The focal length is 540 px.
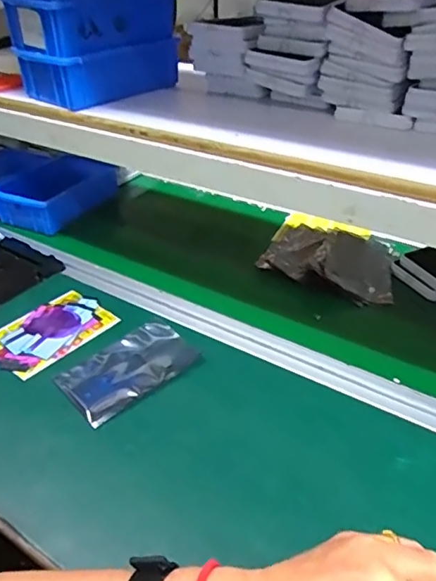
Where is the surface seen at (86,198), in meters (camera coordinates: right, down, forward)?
(-0.225, -0.157, 0.916)

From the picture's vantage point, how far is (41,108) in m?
0.672

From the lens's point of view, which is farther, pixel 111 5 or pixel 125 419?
pixel 111 5

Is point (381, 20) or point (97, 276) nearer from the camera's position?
point (381, 20)

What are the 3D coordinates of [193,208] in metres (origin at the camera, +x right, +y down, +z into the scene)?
(-0.051, -0.170, 1.111)

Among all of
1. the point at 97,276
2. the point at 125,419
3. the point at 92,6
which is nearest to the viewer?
the point at 125,419

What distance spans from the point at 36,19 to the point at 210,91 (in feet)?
0.735

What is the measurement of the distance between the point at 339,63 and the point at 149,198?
22.80 inches

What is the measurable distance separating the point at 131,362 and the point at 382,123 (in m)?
0.382

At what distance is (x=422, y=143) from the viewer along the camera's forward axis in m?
0.574

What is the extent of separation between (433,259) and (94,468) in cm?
51.3

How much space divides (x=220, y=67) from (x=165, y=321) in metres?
0.323

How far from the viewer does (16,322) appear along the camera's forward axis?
2.230 feet

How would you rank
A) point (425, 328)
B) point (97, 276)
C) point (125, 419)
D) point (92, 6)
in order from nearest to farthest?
1. point (125, 419)
2. point (92, 6)
3. point (425, 328)
4. point (97, 276)

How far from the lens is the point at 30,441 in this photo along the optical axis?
21.40 inches

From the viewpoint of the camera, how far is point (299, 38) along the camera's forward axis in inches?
23.71

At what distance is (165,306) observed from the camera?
700 millimetres

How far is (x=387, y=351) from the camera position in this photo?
662 millimetres

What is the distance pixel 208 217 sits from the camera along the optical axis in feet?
3.699

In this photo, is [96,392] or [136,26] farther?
[136,26]

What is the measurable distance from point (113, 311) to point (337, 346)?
11.23 inches

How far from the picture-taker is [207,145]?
58.0 cm

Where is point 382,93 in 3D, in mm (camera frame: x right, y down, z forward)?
(175, -209, 568)
